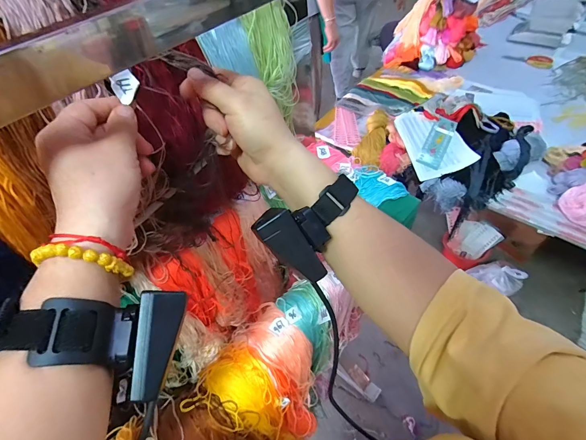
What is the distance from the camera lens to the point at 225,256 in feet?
1.561

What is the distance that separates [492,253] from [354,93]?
1.124 metres

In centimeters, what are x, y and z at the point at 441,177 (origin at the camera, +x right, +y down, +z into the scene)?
(54.2, -15.6, 116.5)

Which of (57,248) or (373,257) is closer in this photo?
(57,248)

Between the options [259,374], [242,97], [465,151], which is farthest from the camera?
[465,151]

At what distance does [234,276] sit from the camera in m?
0.497

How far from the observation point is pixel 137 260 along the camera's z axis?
40.8 cm

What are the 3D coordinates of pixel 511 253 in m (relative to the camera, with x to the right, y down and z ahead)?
(1.127, 0.171, 1.648)

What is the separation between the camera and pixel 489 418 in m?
0.205

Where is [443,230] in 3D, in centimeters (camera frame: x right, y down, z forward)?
(80.3, 5.5, 170.3)

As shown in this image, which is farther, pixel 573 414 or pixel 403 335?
pixel 403 335

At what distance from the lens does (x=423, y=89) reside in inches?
62.21

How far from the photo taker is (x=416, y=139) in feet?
4.117

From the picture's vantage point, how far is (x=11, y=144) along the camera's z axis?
226 mm

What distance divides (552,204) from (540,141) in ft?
1.153

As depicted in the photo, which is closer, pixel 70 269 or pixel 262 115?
pixel 70 269

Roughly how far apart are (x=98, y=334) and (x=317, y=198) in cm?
18.1

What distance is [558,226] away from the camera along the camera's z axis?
39.80 inches

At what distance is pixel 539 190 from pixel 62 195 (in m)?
1.394

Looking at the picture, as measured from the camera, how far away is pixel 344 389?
1291 mm

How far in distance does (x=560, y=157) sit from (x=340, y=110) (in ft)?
2.963

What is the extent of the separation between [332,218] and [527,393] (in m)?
0.169

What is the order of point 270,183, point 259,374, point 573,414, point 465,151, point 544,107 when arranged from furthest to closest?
point 544,107 → point 465,151 → point 259,374 → point 270,183 → point 573,414
